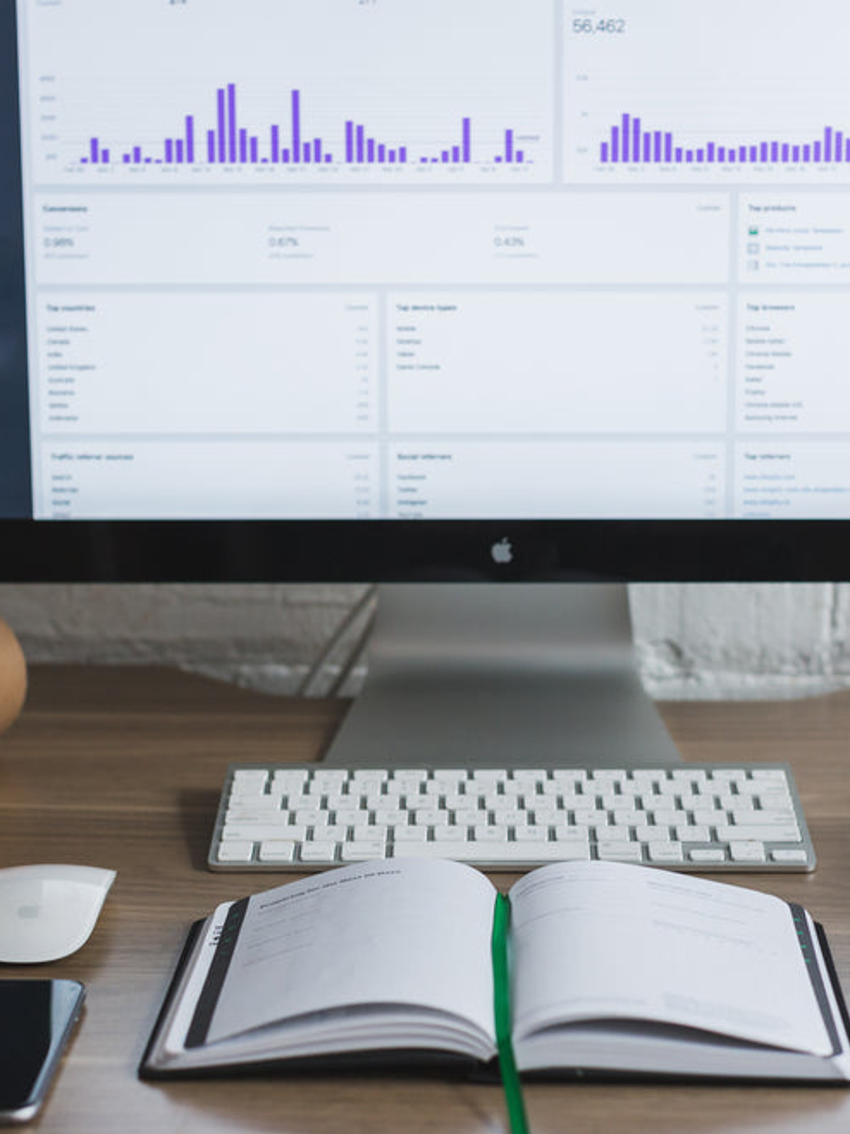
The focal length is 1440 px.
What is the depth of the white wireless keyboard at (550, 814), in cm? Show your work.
Edge pixels: (217, 818), (803, 818)
Actual size ≈ 27.6 cm
Apparent size = 803 − 217 = 586 px
Depth = focal length × actual size / apparent size = 1440 × 27.6 / 586 = 67.8 cm
